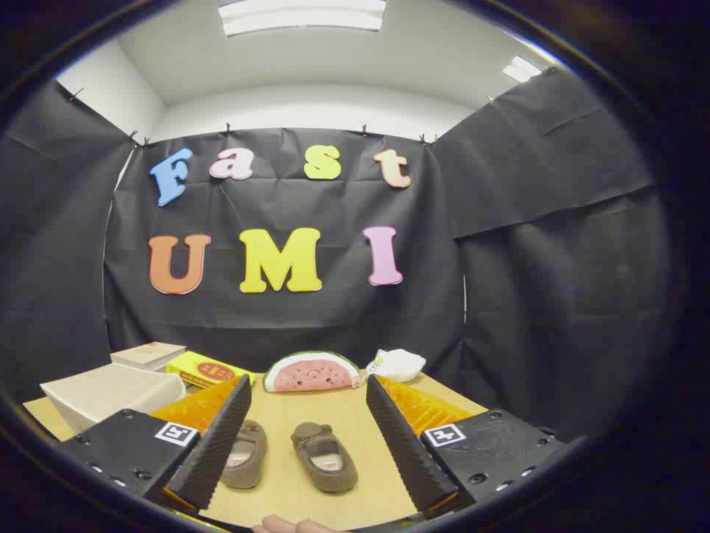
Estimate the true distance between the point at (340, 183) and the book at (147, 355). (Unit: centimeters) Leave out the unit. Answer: 117.0
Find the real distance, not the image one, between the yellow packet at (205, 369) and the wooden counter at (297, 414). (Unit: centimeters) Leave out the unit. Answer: 33.3
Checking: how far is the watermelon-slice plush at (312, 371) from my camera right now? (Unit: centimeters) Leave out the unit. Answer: 63.8
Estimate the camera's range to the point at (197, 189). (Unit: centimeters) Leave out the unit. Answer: 94.5
